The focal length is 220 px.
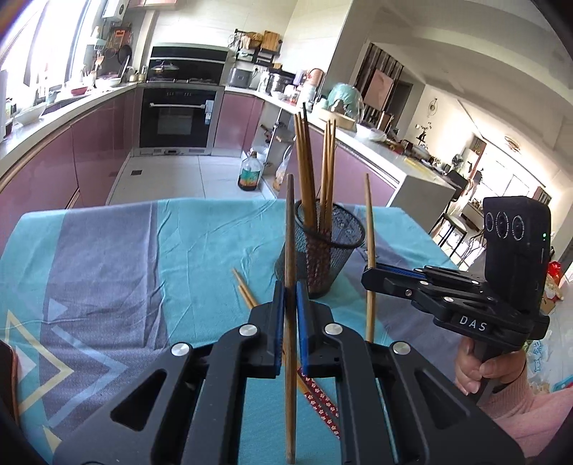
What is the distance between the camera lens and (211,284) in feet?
0.787

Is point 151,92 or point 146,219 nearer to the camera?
point 146,219

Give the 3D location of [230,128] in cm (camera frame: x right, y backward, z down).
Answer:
(-61.2, -209.7, -107.9)

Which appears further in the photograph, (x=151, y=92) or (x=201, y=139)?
(x=201, y=139)

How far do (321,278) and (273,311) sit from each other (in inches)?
6.57

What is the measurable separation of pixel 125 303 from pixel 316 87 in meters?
1.852

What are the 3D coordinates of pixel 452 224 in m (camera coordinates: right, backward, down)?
(1.608, -1.737, -0.069)

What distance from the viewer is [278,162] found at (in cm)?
178.9

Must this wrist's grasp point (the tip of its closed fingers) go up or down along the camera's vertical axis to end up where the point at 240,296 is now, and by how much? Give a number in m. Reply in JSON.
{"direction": "down", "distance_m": 0.040}

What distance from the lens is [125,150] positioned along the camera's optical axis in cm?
152.5

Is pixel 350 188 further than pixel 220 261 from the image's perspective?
Yes

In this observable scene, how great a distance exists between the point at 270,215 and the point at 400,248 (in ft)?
0.922

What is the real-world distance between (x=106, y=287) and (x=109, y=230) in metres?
0.094

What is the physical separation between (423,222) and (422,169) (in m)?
0.274

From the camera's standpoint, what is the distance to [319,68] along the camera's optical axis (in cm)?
148.5

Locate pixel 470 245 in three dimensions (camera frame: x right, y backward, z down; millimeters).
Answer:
(3436, -3117, 275)

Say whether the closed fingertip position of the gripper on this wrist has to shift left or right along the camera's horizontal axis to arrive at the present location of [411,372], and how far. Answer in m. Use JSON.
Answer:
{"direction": "right", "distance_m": 0.040}

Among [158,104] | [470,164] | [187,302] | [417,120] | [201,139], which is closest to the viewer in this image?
[187,302]

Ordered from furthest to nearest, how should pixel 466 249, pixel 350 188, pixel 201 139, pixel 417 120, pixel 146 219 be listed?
pixel 417 120 → pixel 466 249 → pixel 201 139 → pixel 350 188 → pixel 146 219

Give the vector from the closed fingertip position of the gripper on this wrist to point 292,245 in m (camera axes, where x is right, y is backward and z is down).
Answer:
(0.002, -0.017, -0.025)

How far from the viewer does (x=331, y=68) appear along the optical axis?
55.30 inches

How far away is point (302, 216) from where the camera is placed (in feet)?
0.828

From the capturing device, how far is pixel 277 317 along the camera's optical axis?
8.7 centimetres

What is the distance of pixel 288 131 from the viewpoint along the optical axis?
62.20 inches

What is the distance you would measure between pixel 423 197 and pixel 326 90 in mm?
1265

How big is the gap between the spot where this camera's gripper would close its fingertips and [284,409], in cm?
12.9

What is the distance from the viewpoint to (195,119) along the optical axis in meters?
1.859
